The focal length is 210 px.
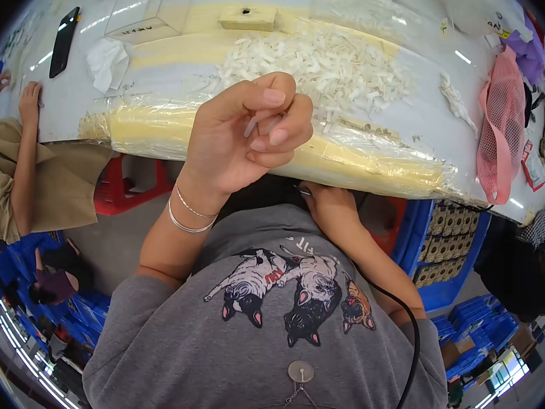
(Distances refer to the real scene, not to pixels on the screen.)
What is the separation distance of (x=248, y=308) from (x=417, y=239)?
0.533 meters

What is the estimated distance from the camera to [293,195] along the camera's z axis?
0.407 meters

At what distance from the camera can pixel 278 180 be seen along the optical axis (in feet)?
1.393

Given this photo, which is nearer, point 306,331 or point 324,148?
point 306,331

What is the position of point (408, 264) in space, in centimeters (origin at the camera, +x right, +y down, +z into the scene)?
(40.7, 17.9, 51.1)

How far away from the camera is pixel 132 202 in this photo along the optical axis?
68.3 cm

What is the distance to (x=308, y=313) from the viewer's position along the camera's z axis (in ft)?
0.645

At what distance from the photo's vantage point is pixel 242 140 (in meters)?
0.186

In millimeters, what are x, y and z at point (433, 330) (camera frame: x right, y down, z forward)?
(243, 191, 203)

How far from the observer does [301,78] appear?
7.87 inches

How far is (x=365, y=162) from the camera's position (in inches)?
9.48

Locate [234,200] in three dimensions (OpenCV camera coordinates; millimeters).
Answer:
(-81, -8, 450)

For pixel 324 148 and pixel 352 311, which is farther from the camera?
pixel 324 148

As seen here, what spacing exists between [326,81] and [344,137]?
73 mm

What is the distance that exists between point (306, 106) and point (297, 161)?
3.69 inches

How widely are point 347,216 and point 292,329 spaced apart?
8.00 inches

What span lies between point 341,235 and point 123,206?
73.6cm

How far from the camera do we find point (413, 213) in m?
0.515

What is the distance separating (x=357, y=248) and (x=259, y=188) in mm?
229

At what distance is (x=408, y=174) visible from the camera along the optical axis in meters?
0.244

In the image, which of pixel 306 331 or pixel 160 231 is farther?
pixel 160 231
